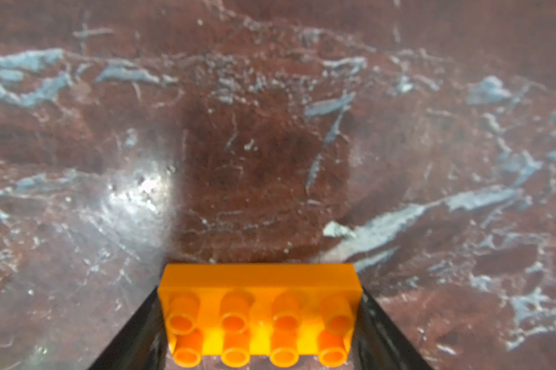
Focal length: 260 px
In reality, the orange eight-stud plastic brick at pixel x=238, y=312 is 3.0 cm wide.
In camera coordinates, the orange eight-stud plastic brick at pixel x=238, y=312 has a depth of 7.9 cm.
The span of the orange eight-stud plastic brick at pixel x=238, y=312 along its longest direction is 6.0 cm.
